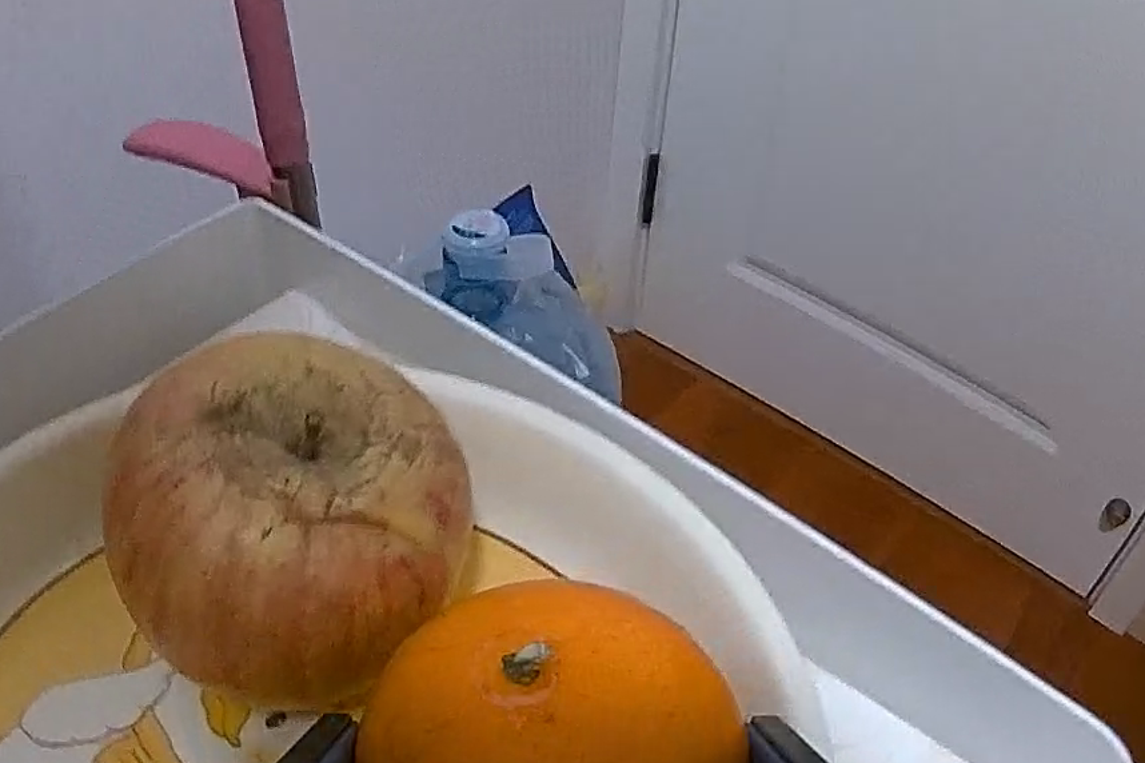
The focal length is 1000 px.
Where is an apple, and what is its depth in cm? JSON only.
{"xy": [290, 494], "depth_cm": 16.1}
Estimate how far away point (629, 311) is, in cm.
144.9
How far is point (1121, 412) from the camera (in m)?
1.004
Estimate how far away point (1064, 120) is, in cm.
86.4
